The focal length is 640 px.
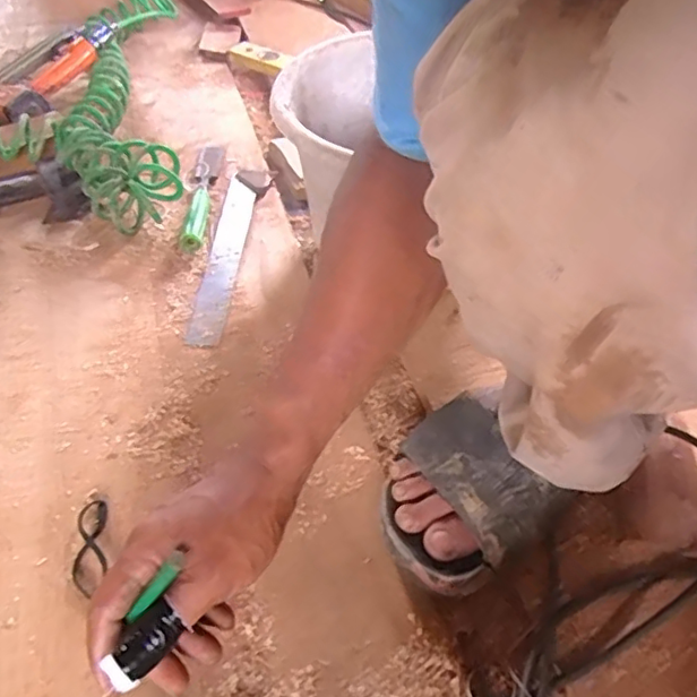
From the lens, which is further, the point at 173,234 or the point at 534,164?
the point at 173,234

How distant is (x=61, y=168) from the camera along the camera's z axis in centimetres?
77.4

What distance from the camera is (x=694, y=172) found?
0.558 feet

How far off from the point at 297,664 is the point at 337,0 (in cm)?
117.2

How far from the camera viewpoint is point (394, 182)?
1.287 feet

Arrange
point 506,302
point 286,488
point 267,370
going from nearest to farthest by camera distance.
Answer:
point 506,302
point 286,488
point 267,370

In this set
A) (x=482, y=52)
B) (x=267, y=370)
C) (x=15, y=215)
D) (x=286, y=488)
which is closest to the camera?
(x=482, y=52)

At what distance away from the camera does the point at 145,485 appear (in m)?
0.53

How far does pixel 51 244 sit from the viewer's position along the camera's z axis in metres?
0.72

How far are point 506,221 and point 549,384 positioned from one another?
0.269 ft

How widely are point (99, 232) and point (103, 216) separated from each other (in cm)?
2.1

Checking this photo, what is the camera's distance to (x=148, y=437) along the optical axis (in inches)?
22.07

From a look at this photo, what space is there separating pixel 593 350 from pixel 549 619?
319mm

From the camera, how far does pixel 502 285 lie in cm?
22.2

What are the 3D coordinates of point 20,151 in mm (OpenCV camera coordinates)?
(-406, -244, 755)

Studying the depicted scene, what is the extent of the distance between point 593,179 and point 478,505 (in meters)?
0.35

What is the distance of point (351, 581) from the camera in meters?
0.49

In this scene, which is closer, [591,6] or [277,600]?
[591,6]

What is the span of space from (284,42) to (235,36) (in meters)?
0.09

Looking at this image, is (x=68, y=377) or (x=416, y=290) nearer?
(x=416, y=290)

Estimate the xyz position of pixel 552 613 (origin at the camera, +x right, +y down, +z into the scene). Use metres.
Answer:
(0.145, 0.189, 0.483)

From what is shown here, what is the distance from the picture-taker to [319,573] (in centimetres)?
49.6

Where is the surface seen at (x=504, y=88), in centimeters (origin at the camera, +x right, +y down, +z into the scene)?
(4.5, -7.6, 18.7)
